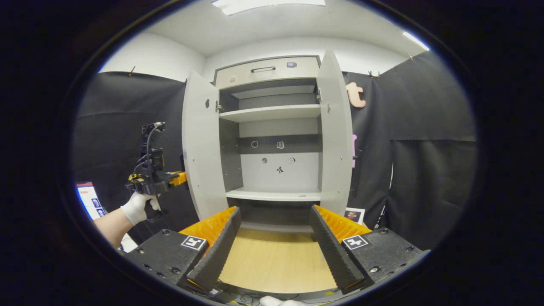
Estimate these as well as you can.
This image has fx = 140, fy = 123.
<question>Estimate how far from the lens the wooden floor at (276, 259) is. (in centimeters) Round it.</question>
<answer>Approx. 52 cm.</answer>
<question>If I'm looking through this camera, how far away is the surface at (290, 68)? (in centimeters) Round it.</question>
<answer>Approx. 50 cm.</answer>
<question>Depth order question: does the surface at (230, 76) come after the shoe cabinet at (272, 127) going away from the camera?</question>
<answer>No.</answer>
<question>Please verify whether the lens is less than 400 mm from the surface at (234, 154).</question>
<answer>No.</answer>
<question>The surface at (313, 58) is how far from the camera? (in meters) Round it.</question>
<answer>Approx. 0.47 m.</answer>
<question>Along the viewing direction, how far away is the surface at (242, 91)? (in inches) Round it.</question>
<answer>Approx. 25 in.</answer>
